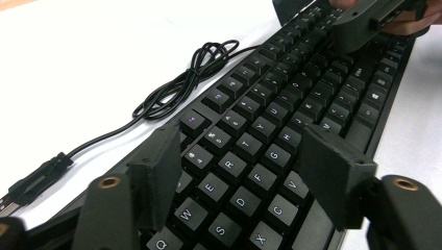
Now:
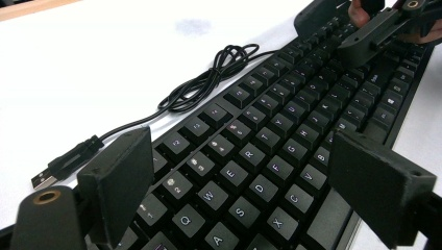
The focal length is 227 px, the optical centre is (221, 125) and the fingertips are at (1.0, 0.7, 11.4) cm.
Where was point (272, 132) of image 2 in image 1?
[254, 138]
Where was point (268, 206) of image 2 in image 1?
[250, 221]
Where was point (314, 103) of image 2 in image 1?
[297, 103]
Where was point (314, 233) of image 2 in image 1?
[299, 248]
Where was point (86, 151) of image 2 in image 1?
[51, 171]
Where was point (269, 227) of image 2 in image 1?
[252, 245]
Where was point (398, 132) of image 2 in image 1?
[383, 129]
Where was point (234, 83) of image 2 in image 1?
[212, 86]
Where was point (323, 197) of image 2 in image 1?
[308, 206]
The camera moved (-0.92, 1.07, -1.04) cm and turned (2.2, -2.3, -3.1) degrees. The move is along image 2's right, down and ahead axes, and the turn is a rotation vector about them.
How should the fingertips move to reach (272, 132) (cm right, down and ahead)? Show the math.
Match in image 1: (254, 138)
Lens distortion: small
With the camera's turn undone = (254, 138) rotated by (-2.2, 2.3, 3.1) degrees = (262, 149)
Parallax in y = 149 - 132 = 17 px
Pixels from centre = 149 - 125 = 24 px
Depth = (focal length * move down - pixels from centre * move ahead) / parallax = (227 * 1.07 - 24 * (-1.04)) / 17 = (242.89 - (-24.96)) / 17 = 267.85 / 17 = 15.8 cm
Right of the camera = (x - centre x) * depth / focal length = (272 - 221) * 15.8 / 227 = 3.5 cm
Down from the camera = (y - centre y) * depth / focal length = (132 - 125) * 15.8 / 227 = 0.5 cm
From the fingertips = (right, down, depth) - fingertips = (3.5, 0.5, 15.8) - (1.0, 0.7, 11.4) = (2.5, -0.2, 4.4) cm
Between the fingers? no
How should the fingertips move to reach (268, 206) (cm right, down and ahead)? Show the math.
Match in image 1: (250, 221)
Lens distortion: small
With the camera's turn undone = (250, 221) rotated by (-2.2, 2.3, 3.1) degrees = (254, 234)
Parallax in y = 234 - 206 = 28 px
Pixels from centre = 234 - 125 = 109 px
Depth = (focal length * move down - pixels from centre * move ahead) / parallax = (227 * 1.07 - 109 * (-1.04)) / 28 = (242.89 - (-113.36)) / 28 = 356.25 / 28 = 12.7 cm
Right of the camera = (x - centre x) * depth / focal length = (268 - 221) * 12.7 / 227 = 2.6 cm
Down from the camera = (y - centre y) * depth / focal length = (206 - 125) * 12.7 / 227 = 4.5 cm
From the fingertips = (right, down, depth) - fingertips = (2.6, 4.5, 12.7) - (1.0, 0.7, 11.4) = (1.6, 3.8, 1.3) cm
Between the fingers? no
